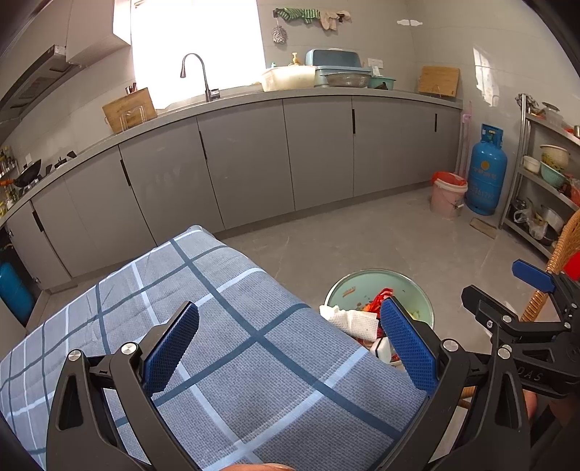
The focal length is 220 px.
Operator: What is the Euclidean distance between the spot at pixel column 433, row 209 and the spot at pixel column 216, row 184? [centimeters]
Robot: The spot at pixel column 216, row 184 lies at a distance from the spot at pixel column 433, row 209 of about 139.0 centimeters.
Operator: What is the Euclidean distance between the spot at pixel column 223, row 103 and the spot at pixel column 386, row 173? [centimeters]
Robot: The spot at pixel column 386, row 173 lies at a distance from the spot at pixel column 223, row 103 of about 111.9 centimeters.
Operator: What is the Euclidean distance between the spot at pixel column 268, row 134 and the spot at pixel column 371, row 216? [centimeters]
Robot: The spot at pixel column 371, row 216 lies at a distance from the spot at pixel column 268, row 134 of about 78.9 centimeters.
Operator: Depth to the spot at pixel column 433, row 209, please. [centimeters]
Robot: The distance between the lens and the spot at pixel column 433, row 209 is 130.5 centimeters.
